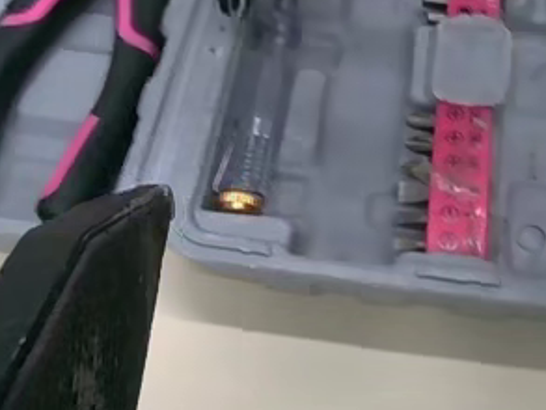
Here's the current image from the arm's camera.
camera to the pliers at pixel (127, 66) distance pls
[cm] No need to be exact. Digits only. 21
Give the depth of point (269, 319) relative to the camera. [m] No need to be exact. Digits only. 0.19
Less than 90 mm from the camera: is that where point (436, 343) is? no
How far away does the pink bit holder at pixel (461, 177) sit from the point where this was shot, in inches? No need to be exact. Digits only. 7
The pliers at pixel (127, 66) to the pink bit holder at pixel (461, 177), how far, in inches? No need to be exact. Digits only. 4
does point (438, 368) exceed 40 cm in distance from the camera no
